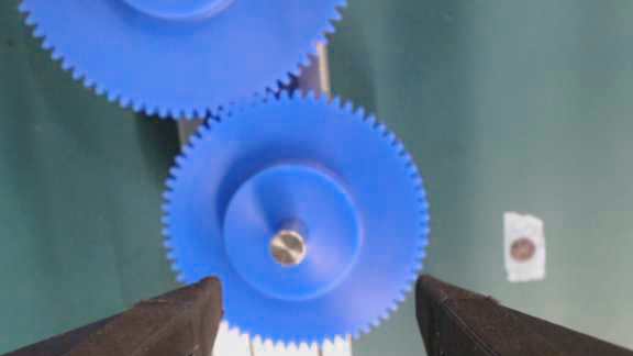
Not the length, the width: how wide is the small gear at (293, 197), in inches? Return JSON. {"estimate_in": 4.0}
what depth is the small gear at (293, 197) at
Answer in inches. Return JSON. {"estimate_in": 10.1}
